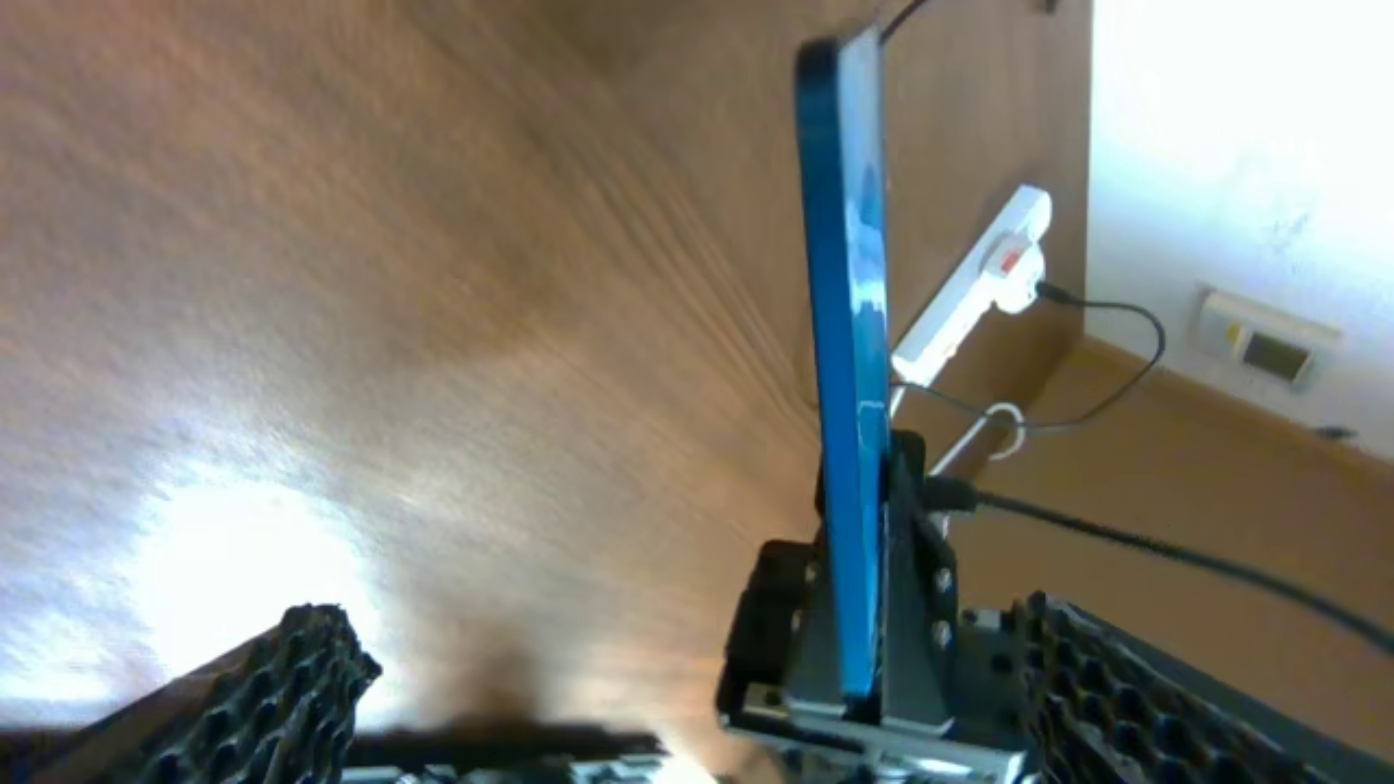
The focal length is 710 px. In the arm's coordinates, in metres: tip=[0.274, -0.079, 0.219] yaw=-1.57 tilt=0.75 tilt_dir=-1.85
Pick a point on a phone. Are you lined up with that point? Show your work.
Phone: pixel (839, 64)
Going straight down, the gripper lands at: (234, 179)
Error right in the image ~ 0.059 m
Error up in the image ~ 0.059 m
Image right, in the arm's axes = (cos(yaw), sin(yaw)) = (cos(-1.57), sin(-1.57)) = (0.001, -1.000)
Image up, in the arm's axes = (-sin(yaw), cos(yaw)) = (1.000, 0.001)
Move = error right * image right + error up * image up = 0.059 * (0.001, -1.000) + 0.059 * (1.000, 0.001) = (0.059, -0.059) m
Goal = tip + move = (0.274, -0.079) + (0.059, -0.059) = (0.333, -0.138) m
Length of the move = sqrt(0.059**2 + (-0.059)**2) = 0.083 m
Lined up (within 0.02 m)? 0.083 >= 0.02, so no
